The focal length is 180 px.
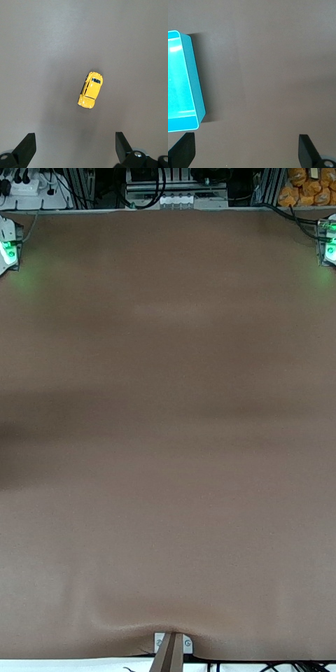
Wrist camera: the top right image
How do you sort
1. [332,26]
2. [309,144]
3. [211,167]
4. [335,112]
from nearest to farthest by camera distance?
[309,144] < [332,26] < [335,112] < [211,167]

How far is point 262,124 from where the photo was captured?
683mm

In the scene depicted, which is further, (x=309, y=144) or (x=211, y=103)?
(x=211, y=103)

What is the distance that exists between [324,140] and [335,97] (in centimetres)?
17.7

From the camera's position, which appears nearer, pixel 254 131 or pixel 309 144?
pixel 309 144

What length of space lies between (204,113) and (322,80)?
45.5 centimetres

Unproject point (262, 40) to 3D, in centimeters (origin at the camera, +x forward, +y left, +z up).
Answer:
(61.6, -3.7, 15.2)

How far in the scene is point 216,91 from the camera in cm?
66.7

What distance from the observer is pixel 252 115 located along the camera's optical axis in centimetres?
67.8

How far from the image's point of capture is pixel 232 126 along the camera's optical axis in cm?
69.3

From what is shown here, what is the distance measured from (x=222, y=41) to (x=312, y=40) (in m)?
0.317

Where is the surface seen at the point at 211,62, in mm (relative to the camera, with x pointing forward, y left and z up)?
(644, 145, 78)

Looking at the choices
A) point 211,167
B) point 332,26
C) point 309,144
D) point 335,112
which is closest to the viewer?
point 309,144

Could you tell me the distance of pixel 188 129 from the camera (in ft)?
1.952

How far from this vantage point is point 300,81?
0.638 metres

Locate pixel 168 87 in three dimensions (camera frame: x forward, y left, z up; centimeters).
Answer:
(67.7, 31.7, -1.3)

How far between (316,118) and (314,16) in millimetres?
368

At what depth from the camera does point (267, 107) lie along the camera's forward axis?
0.667 meters

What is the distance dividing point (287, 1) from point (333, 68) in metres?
0.287

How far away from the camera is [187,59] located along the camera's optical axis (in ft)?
1.908

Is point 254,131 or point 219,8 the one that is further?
point 254,131

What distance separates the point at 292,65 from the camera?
627 millimetres

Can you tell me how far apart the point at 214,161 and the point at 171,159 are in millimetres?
677
